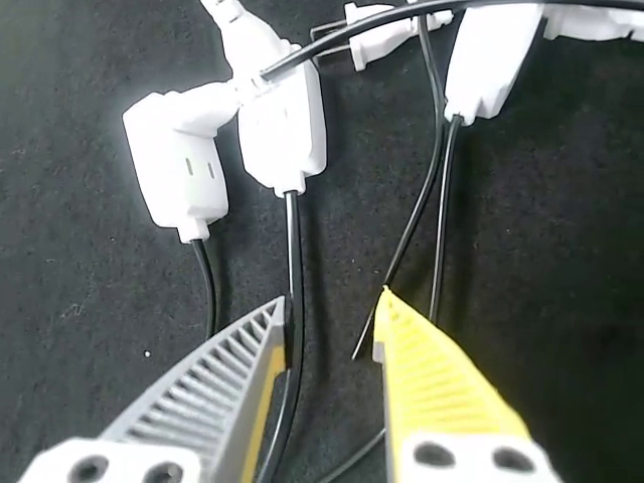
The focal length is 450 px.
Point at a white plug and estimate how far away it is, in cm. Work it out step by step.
Position in the image: (171, 128)
Opposite edges: (178, 93), (202, 239)
Span in pixels = √((202 − 178)² + (239 − 93)²) = 148 px
True span ≈ 5.6 cm
Depth = focal length × true span / span in pixels = 450 × 5.6 / 148 = 17.0 cm
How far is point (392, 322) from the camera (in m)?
0.120
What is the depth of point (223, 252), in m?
0.188
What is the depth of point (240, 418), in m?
0.088
